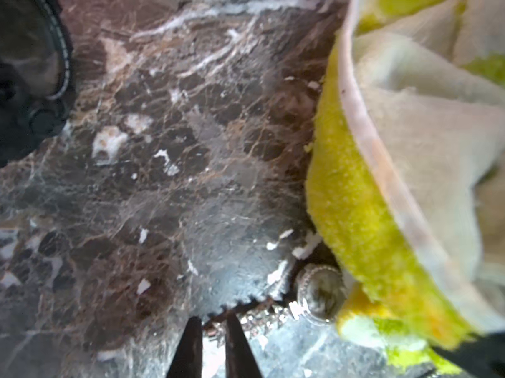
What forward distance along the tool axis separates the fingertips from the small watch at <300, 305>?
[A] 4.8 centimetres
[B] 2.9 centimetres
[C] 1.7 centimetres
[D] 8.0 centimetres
B
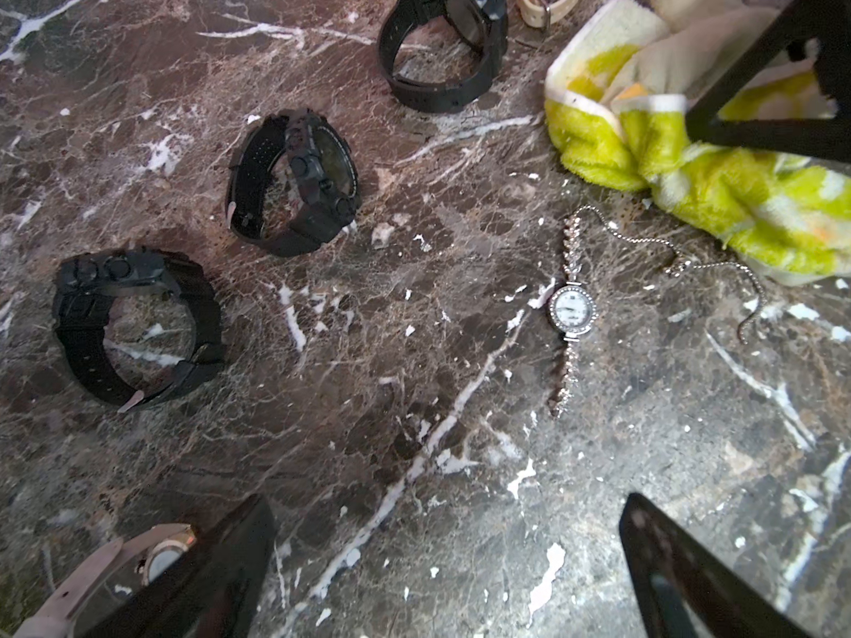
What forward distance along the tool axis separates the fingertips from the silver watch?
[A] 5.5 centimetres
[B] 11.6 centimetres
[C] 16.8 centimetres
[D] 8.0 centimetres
B
